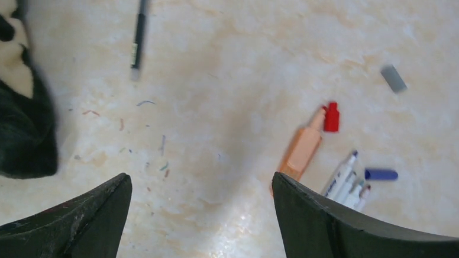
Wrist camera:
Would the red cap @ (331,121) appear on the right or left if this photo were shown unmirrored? right
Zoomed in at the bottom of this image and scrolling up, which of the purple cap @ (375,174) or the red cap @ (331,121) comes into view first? the purple cap
